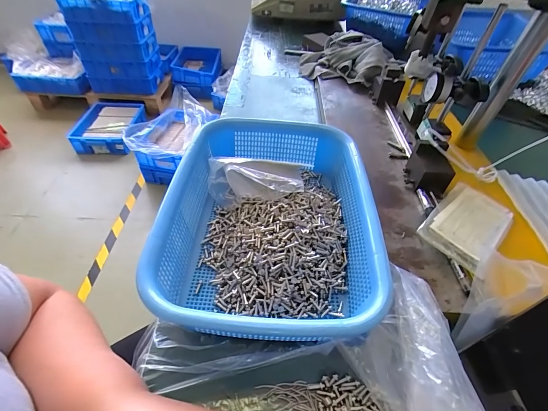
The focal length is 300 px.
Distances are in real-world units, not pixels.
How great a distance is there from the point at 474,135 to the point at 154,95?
6.853ft

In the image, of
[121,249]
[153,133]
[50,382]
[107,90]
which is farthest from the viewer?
[107,90]

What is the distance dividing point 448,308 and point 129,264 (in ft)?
3.961

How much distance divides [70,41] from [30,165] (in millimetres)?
1007

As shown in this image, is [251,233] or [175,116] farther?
[175,116]

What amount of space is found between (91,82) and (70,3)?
0.510m

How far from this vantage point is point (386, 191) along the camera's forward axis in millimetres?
398

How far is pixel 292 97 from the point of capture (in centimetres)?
62.3

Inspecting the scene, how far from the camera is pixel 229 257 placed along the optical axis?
31.6 centimetres

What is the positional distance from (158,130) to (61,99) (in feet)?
4.024

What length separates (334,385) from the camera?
24.8 centimetres

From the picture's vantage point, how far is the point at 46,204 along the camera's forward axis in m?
1.622

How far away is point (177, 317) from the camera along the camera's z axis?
213mm

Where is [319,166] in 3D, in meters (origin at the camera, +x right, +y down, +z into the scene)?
(0.067, -0.057, 0.434)

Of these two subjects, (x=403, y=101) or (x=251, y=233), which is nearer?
(x=251, y=233)

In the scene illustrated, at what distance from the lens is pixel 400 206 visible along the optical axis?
37.9 centimetres

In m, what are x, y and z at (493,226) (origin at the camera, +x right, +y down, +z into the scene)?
(0.257, 0.024, 0.347)

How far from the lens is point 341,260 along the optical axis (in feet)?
1.058

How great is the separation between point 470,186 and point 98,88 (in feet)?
8.258

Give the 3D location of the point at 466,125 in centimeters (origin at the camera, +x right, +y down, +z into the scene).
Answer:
(30.2, -12.6, 46.4)

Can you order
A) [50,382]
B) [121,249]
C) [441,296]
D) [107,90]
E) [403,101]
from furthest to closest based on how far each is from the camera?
[107,90] > [121,249] > [403,101] > [441,296] > [50,382]

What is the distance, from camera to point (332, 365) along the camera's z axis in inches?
10.09
